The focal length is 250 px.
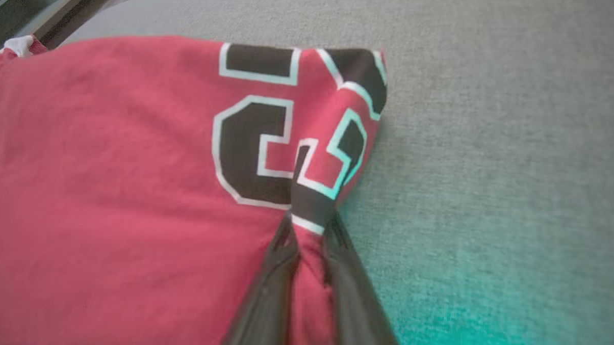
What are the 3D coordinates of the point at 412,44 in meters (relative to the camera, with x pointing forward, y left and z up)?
(0.134, -0.054, 0.066)

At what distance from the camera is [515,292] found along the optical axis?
7.3 centimetres

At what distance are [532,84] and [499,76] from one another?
1.3cm

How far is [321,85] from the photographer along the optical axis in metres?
0.094

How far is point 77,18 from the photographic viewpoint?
1.764 m

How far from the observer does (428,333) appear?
2.94 inches

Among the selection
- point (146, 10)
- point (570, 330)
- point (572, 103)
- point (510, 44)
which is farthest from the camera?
point (146, 10)

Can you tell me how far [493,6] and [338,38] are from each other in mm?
82

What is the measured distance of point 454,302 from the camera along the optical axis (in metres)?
0.077

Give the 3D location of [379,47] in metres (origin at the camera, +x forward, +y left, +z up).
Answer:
(0.139, -0.039, 0.067)

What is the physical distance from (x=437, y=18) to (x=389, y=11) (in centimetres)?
2.8

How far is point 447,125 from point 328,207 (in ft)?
0.209

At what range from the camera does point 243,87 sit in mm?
99

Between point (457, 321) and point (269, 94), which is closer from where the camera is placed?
point (457, 321)

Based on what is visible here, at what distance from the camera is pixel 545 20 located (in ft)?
0.390

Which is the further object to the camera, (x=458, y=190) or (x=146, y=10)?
(x=146, y=10)

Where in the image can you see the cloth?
[109,169]

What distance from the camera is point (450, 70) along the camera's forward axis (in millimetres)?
119
